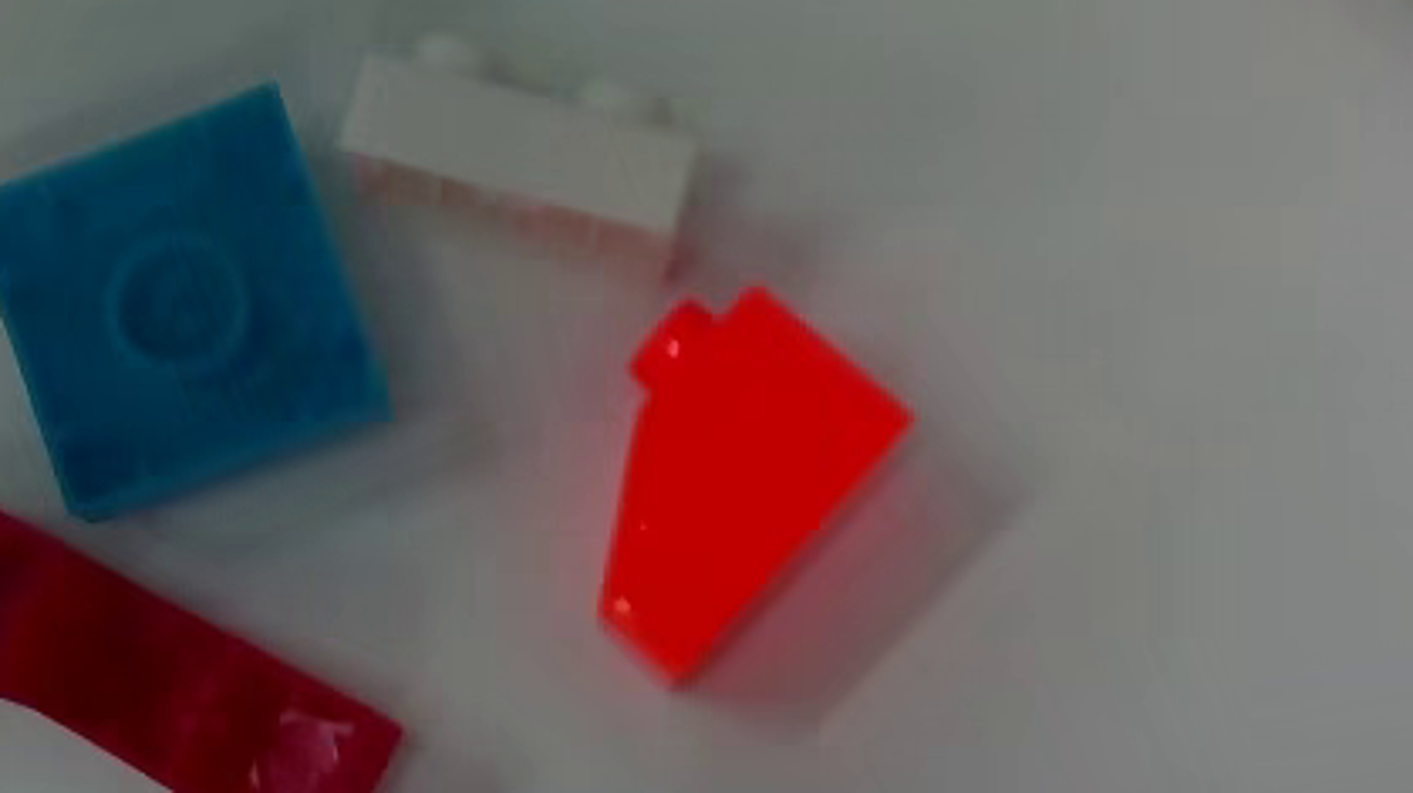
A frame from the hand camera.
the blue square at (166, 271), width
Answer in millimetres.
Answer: 31 mm.
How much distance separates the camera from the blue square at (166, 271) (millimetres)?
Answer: 191 mm.
